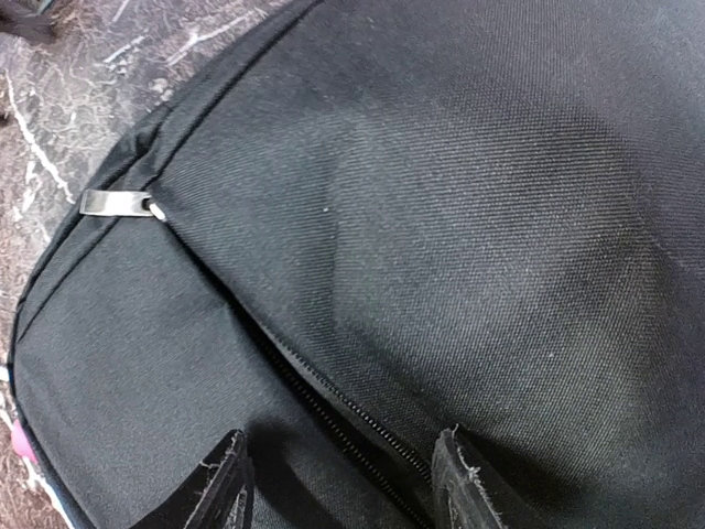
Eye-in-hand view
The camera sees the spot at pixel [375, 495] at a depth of 85 mm.
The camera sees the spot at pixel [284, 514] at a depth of 90 mm.
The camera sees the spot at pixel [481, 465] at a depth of 74 mm.
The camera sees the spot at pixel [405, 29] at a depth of 90 mm.
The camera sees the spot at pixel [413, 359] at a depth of 80 mm.
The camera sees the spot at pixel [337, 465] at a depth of 88 mm.
